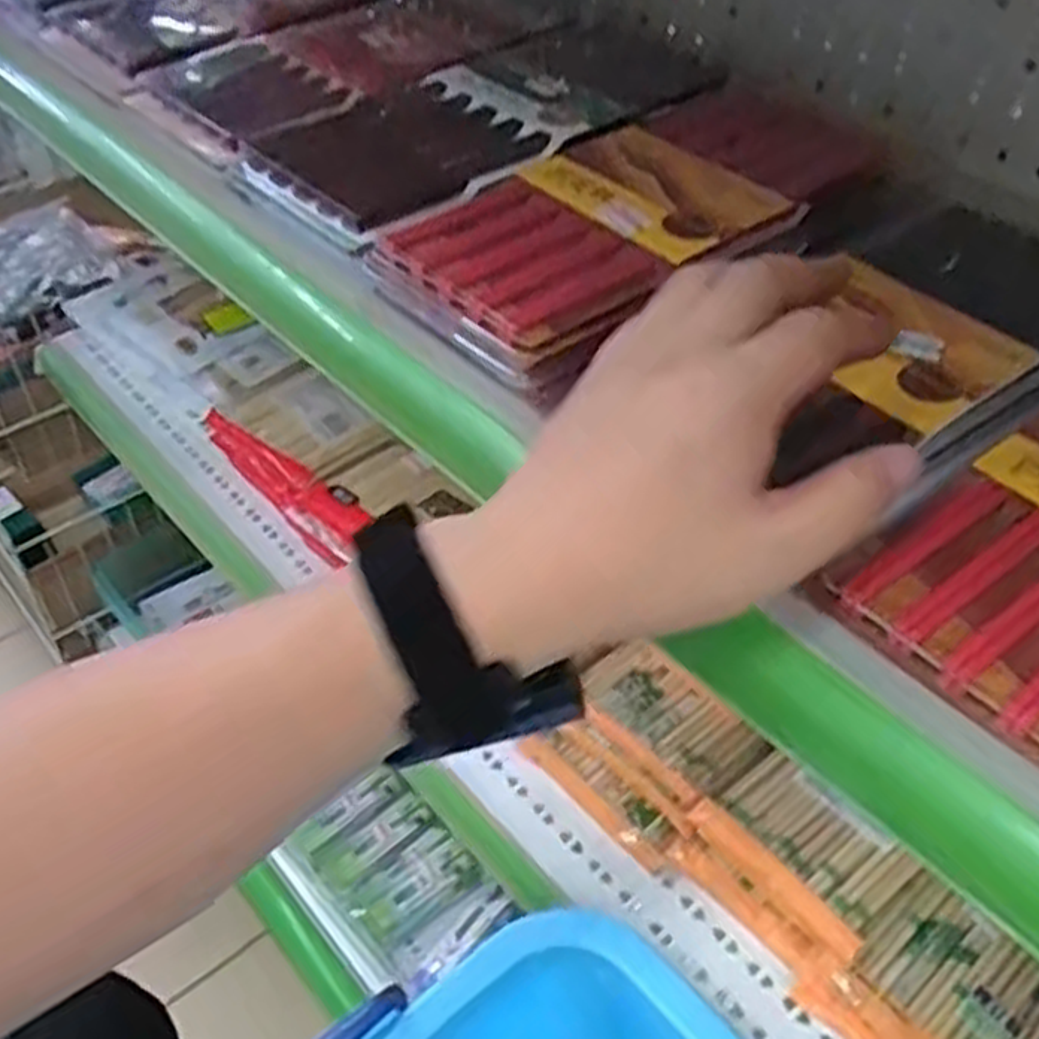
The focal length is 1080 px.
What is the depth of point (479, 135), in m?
0.549
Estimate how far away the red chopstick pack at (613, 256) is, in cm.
49.7
